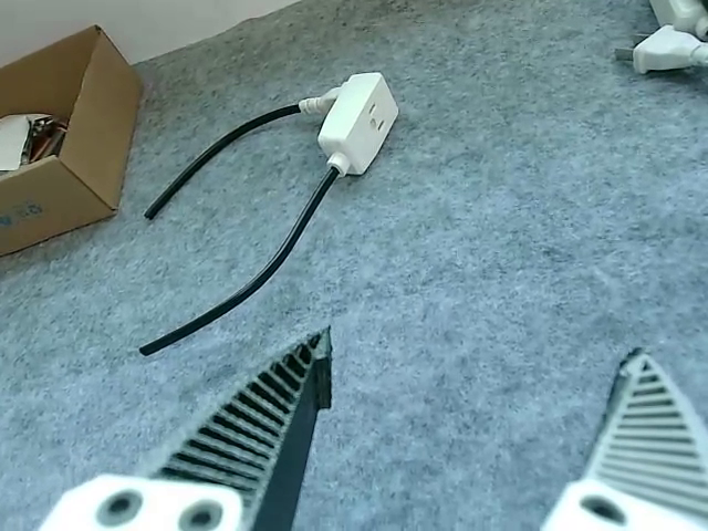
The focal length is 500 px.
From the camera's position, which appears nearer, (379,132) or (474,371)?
(474,371)

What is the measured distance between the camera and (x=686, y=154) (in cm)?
24.5

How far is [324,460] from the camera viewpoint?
0.697ft

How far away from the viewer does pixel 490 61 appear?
13.39 inches

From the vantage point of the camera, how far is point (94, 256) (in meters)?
0.356

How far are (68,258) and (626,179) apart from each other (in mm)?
365

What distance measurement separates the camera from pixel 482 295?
9.22 inches

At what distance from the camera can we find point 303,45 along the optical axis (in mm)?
439

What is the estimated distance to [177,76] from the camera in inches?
19.34

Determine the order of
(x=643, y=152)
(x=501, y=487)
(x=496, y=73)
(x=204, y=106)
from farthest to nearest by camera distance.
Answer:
(x=204, y=106), (x=496, y=73), (x=643, y=152), (x=501, y=487)

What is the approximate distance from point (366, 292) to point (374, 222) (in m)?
0.047

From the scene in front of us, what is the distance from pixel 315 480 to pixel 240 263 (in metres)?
0.140

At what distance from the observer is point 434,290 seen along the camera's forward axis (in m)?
0.245

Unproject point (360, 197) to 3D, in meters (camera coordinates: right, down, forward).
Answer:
(0.002, -0.043, 0.303)

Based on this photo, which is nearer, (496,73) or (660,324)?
(660,324)

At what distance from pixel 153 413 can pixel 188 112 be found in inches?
11.03

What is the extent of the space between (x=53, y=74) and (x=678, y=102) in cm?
50.2

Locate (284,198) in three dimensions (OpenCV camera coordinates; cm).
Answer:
(-4.7, -4.6, 32.4)

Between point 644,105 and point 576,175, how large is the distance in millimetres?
60

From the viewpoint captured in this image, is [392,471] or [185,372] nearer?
[392,471]

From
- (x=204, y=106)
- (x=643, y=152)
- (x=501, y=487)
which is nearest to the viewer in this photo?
(x=501, y=487)

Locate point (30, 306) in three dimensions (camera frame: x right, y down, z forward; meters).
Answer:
(-0.225, 0.026, 0.346)

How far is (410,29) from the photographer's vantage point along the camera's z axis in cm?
40.0
